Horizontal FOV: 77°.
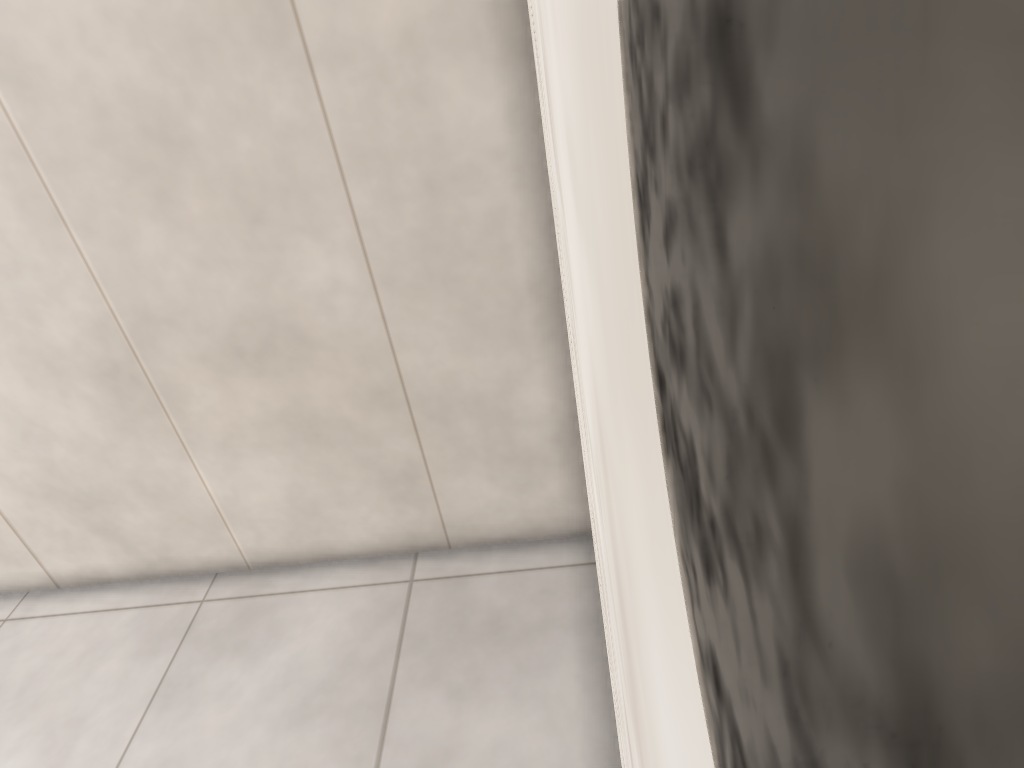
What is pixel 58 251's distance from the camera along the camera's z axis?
679 millimetres

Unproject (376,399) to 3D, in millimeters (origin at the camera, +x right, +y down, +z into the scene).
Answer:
(-164, 19, 774)

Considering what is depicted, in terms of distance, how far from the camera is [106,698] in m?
0.79

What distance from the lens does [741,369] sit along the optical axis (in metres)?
0.20

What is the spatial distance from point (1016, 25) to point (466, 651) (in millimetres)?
788

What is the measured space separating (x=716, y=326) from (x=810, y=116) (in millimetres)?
105

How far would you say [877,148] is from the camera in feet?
0.33

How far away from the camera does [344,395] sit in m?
0.77

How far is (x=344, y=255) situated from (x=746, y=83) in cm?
57.1

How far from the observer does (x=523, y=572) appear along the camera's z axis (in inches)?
33.55

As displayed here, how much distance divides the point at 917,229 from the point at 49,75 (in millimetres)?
739

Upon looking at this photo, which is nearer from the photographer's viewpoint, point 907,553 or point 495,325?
point 907,553

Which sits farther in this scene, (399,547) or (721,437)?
(399,547)

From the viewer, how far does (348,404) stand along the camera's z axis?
779 millimetres

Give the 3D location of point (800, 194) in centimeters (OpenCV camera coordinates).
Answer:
(6.1, -4.0, 13.5)

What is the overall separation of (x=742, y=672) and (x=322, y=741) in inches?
23.63

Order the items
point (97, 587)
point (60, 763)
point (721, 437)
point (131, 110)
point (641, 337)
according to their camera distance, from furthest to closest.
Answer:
point (97, 587)
point (60, 763)
point (131, 110)
point (721, 437)
point (641, 337)

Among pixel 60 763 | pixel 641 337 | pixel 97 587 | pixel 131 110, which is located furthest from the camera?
pixel 97 587

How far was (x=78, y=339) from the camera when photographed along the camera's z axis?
73.6 centimetres

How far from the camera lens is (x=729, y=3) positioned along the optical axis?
0.546 ft

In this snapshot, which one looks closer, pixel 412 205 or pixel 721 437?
pixel 721 437

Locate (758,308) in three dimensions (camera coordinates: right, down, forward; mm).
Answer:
(67, -20, 174)

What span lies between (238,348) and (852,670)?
28.45 inches
